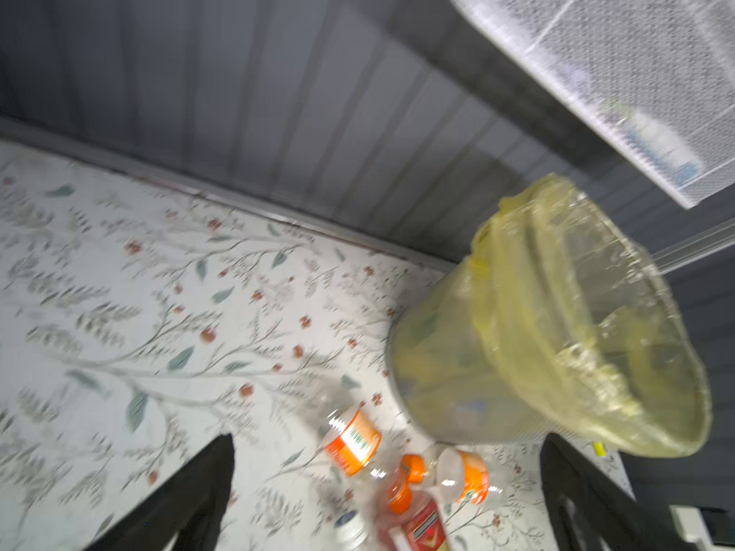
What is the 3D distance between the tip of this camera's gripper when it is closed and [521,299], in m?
0.196

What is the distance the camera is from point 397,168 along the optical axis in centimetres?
46.6

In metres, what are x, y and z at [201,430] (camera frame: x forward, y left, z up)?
(0.330, 0.169, -0.150)

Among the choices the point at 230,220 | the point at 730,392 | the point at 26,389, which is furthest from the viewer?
the point at 730,392

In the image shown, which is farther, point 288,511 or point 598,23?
point 288,511

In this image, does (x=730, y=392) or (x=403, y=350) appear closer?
(x=403, y=350)

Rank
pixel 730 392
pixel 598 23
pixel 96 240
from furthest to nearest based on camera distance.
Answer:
1. pixel 730 392
2. pixel 96 240
3. pixel 598 23

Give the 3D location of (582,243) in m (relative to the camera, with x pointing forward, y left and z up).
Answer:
(0.395, -0.287, 0.040)

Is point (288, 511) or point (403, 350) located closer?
point (288, 511)

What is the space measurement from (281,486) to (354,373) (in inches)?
5.84

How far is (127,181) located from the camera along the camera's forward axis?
406 millimetres

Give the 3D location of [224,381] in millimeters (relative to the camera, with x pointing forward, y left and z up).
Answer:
(358, 159, -112)

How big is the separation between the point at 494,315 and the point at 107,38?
45.5 centimetres

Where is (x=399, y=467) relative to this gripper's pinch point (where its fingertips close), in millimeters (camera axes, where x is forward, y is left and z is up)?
(283, -36, -169)

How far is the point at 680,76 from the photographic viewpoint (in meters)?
0.299

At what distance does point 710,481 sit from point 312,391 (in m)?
0.771

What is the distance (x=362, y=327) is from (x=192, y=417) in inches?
9.19

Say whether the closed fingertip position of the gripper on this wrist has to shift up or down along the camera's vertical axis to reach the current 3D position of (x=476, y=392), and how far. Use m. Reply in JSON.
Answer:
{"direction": "down", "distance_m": 0.066}

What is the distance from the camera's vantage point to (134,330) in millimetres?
342

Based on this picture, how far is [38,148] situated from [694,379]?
0.761m

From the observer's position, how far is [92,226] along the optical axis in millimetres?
366

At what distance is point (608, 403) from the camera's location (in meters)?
0.214

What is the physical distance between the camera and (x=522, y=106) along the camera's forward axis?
38.4 centimetres

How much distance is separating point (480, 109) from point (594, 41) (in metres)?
0.131

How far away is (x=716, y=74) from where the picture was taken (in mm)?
302

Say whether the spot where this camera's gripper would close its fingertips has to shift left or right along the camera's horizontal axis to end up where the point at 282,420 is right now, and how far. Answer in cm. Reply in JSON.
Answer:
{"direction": "left", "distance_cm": 10.3}

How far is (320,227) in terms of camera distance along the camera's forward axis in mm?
523
